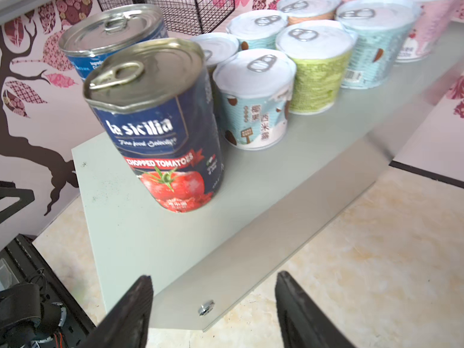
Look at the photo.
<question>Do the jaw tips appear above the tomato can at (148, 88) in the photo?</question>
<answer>No.</answer>
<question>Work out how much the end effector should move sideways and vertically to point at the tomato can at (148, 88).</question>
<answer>Go 1.2 inches to the left and 3.0 inches up.</answer>
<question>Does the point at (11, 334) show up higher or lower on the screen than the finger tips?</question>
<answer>The point at (11, 334) is lower in the camera image.</answer>
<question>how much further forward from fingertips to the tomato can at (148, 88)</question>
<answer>About 1.9 inches, forward only.</answer>
